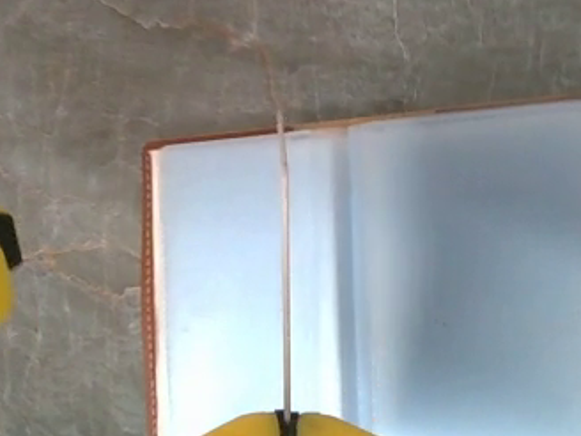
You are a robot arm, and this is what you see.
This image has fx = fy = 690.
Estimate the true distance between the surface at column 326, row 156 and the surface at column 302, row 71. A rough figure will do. About 29 millimeters.
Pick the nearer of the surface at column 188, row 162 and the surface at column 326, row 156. The surface at column 326, row 156.
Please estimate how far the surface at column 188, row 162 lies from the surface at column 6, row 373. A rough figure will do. About 145 millimeters.
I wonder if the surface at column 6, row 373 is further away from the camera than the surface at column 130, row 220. Yes.
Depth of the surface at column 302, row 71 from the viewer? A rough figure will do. About 191 millimeters.
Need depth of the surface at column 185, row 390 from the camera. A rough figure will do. About 209 millimeters.
